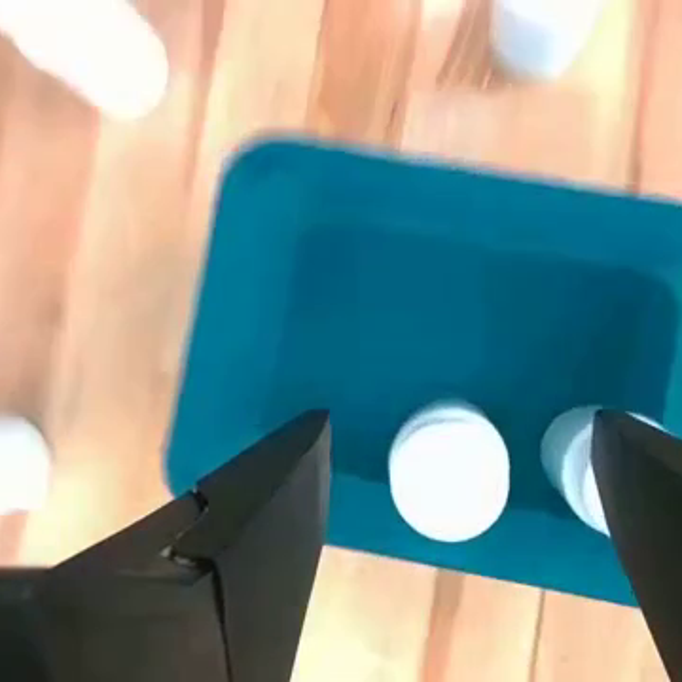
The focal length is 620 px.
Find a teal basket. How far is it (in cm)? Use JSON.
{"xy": [417, 283], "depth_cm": 26.0}
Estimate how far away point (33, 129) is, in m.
0.28
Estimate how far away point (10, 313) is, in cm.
27.1
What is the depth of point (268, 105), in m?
0.27
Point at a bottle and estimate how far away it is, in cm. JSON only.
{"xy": [448, 461], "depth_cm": 18.9}
